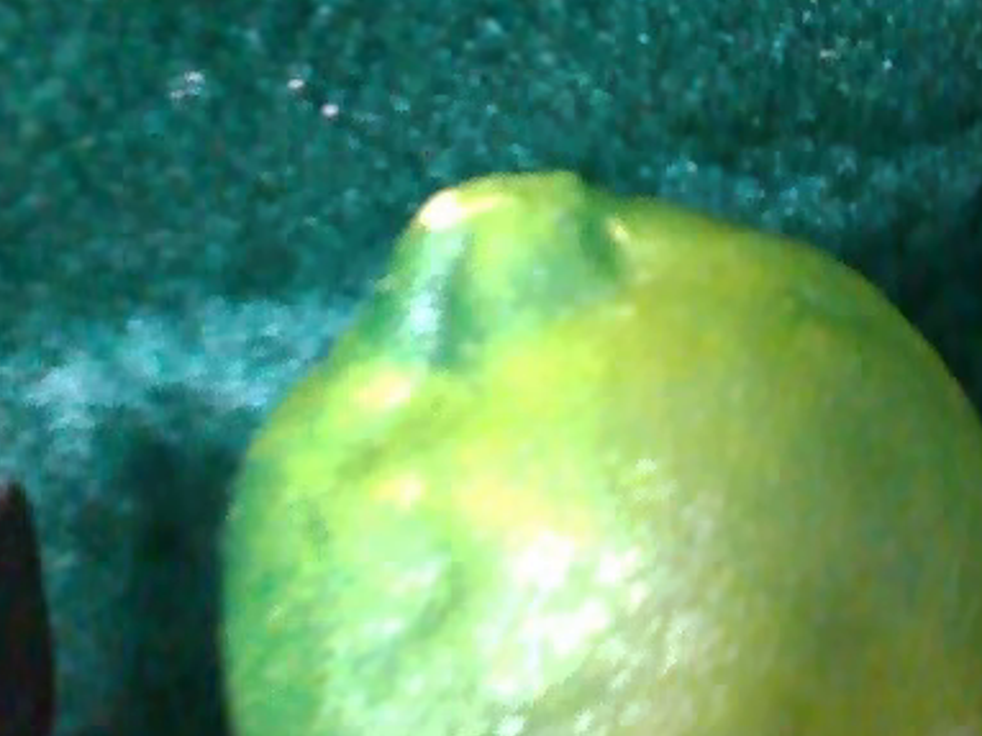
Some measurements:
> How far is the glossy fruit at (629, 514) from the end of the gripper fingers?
The gap is 3 centimetres.
